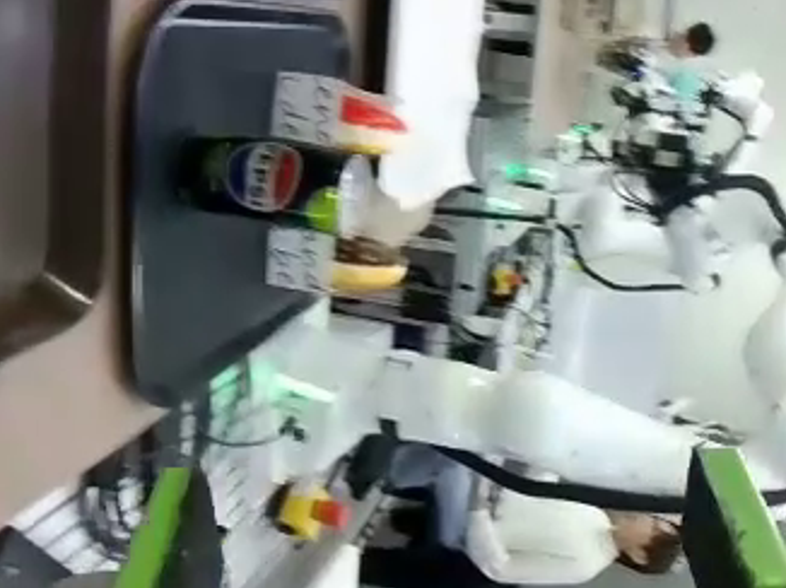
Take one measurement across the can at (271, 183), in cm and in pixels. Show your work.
True span ≈ 5.2 cm
Edge pixels: (265, 219), (280, 141)
Span in pixels = sqrt((280 - 265)^2 + (219 - 141)^2) = 79 px
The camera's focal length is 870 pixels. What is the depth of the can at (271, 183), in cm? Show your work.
Distance from the camera = focal length * true span / span in pixels = 870 * 5.2 / 79 = 57.3 cm
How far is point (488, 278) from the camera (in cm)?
304.3
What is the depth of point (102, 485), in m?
0.731
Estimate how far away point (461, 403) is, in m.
1.131
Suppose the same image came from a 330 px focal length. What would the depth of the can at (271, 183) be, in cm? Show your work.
Distance from the camera = focal length * true span / span in pixels = 330 * 5.2 / 79 = 21.7 cm
